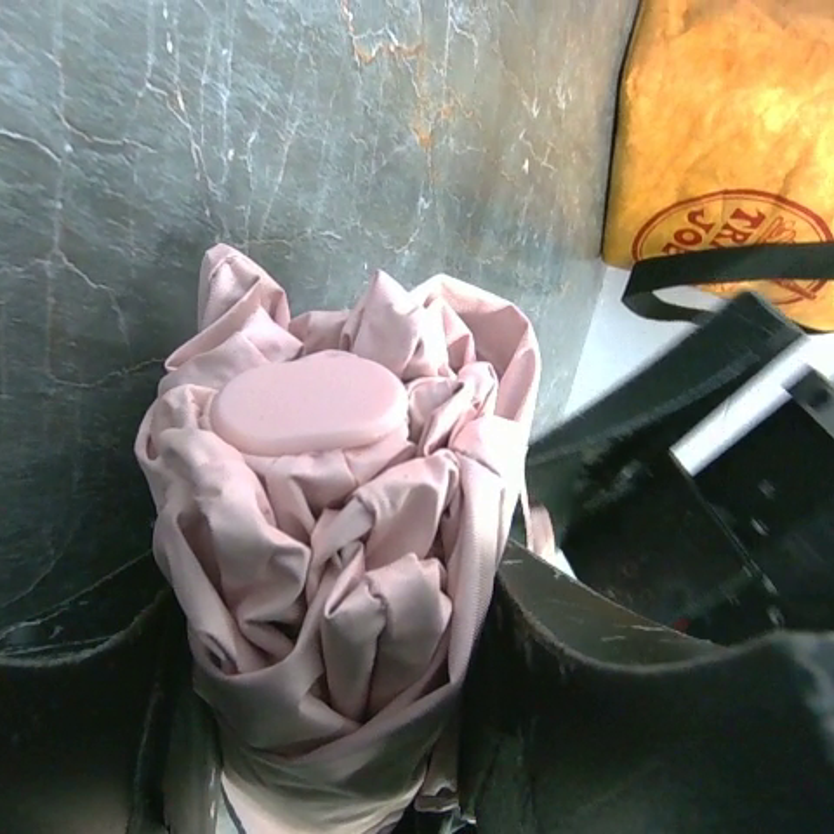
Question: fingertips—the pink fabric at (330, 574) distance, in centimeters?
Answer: It measures 7.7 cm.

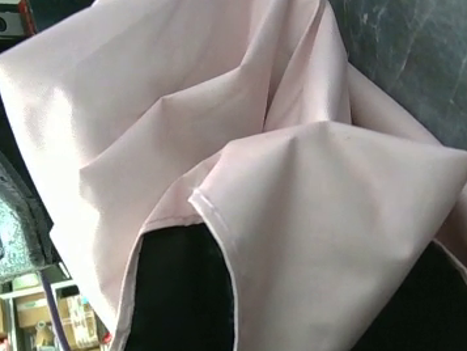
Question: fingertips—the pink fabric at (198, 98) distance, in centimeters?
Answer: It measures 7.8 cm.

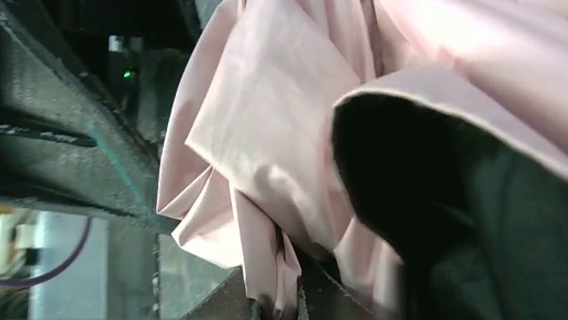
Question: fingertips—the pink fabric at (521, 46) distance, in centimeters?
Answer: It measures 9.1 cm.

